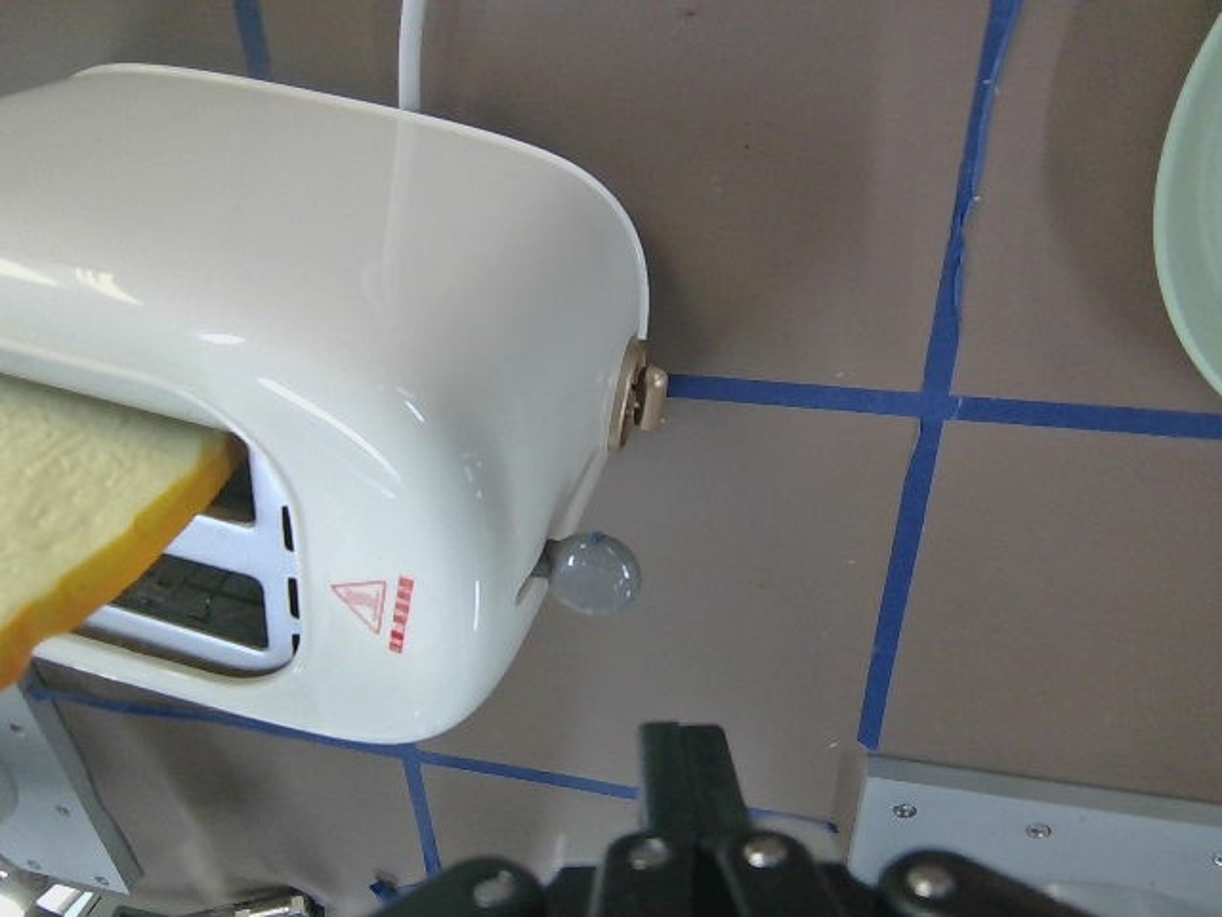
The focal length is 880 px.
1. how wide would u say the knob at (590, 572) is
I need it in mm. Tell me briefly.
The width across the knob at (590, 572) works out to 23 millimetres.
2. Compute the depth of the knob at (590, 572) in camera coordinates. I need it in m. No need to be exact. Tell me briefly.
In this image, the depth of the knob at (590, 572) is roughly 0.22 metres.
